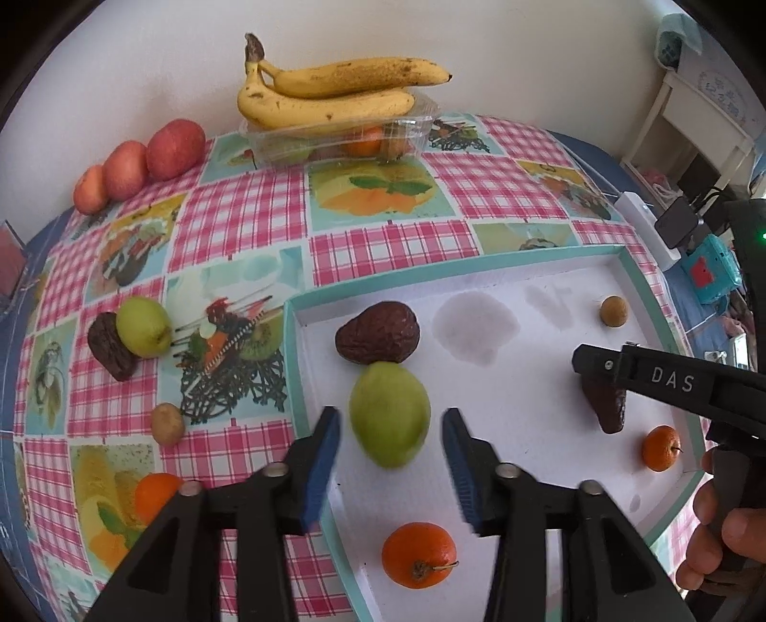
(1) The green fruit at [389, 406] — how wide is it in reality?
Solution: 4.1 cm.
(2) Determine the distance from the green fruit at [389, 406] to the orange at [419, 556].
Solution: 7.0 cm.
